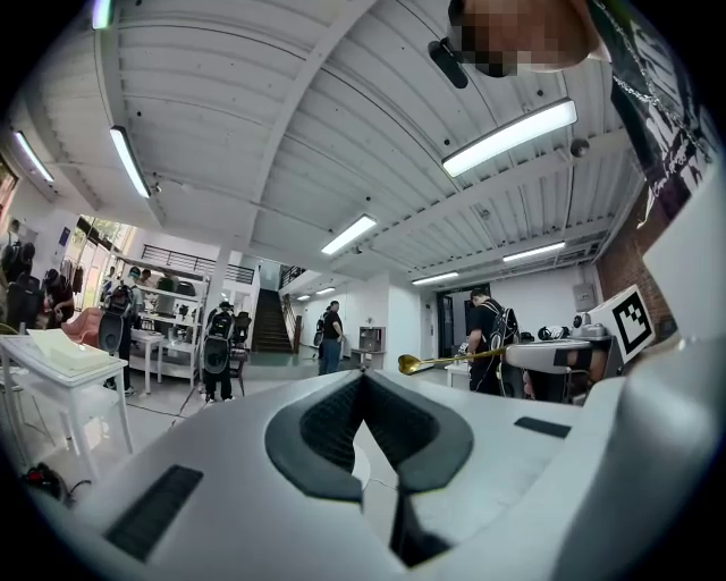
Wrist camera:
<question>Which is closer: the surface at [210, 219], the surface at [369, 339]?</question>
<answer>The closer one is the surface at [210, 219].</answer>
<question>Compare the depth of the surface at [415, 309] and the surface at [264, 373]; which is closer to the camera?</question>
<answer>Looks like the surface at [264, 373].</answer>
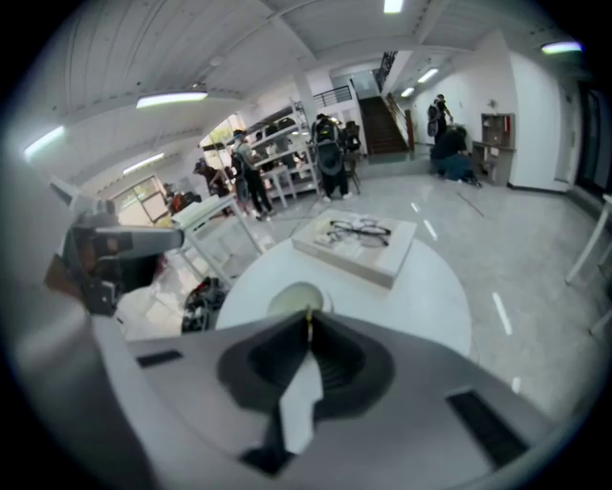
<question>Which is closer: the surface at [208, 211], the surface at [353, 184]?</question>
<answer>The closer one is the surface at [208, 211].</answer>
<question>Compare the depth of the surface at [328, 263] and the surface at [240, 267]; which is closer to the camera?</question>
<answer>Looks like the surface at [328, 263].</answer>
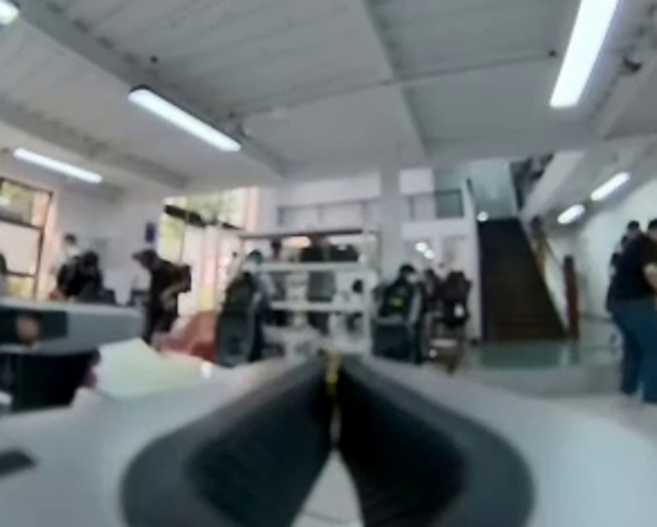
<question>Which is closer: the surface at [262, 52], the surface at [496, 271]?</question>
<answer>The closer one is the surface at [262, 52].</answer>
<question>Compare the depth of the surface at [334, 307] and the surface at [469, 46]; which is closer to the camera?</question>
<answer>Looks like the surface at [469, 46].</answer>
